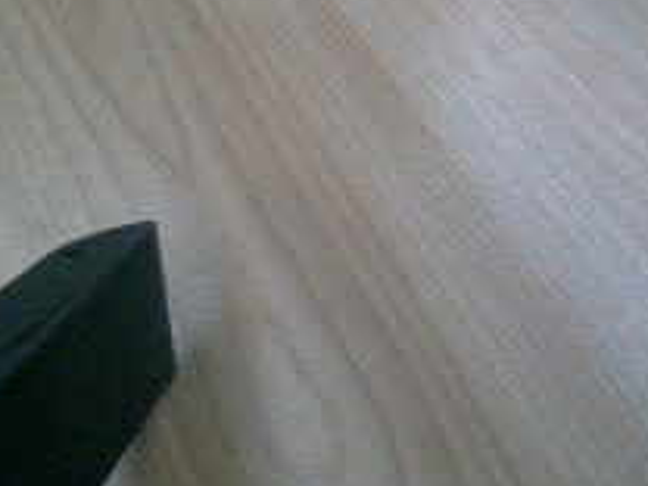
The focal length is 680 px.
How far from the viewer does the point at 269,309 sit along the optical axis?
0.419 ft

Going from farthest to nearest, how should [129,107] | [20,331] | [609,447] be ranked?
[129,107]
[609,447]
[20,331]

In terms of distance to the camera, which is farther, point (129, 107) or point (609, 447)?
point (129, 107)

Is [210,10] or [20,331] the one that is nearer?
[20,331]

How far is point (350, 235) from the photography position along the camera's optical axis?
13.2 centimetres

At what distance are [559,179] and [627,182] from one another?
14 mm

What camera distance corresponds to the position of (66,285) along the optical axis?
0.258ft

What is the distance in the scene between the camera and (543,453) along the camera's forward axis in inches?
4.35

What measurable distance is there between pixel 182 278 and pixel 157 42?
59 millimetres

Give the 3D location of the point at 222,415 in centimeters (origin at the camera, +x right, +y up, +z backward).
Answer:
(-1.6, -2.9, -12.1)

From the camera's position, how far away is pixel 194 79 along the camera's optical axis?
0.152m

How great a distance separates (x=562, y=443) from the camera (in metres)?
0.111

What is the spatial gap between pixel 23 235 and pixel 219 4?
0.217 ft

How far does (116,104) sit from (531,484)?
11.2 cm

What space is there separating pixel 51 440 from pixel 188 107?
91 mm

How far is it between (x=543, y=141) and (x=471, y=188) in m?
0.019

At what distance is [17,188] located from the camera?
0.480 feet

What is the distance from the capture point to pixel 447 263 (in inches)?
4.98

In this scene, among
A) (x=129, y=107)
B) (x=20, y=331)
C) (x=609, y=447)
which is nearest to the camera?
(x=20, y=331)

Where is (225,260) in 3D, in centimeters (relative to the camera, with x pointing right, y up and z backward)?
(-1.8, -0.3, -13.3)

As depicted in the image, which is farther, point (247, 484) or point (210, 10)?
point (210, 10)

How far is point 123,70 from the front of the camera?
0.510 feet

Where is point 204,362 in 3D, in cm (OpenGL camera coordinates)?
(-2.0, -2.1, -12.5)
